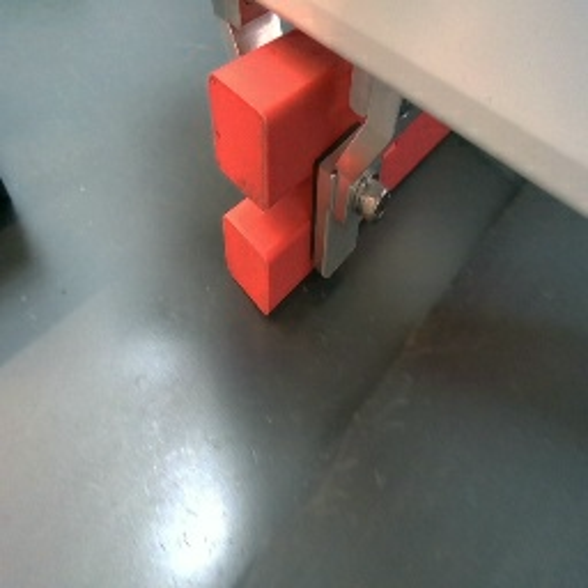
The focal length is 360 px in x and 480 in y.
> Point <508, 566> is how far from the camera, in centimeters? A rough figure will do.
7 cm
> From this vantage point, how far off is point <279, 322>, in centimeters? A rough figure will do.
14 cm
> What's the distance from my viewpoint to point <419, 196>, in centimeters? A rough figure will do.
18 cm
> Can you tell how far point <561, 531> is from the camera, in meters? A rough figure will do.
0.07 m
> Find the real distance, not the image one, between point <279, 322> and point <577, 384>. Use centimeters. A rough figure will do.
9 cm
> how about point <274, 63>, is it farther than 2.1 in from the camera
yes
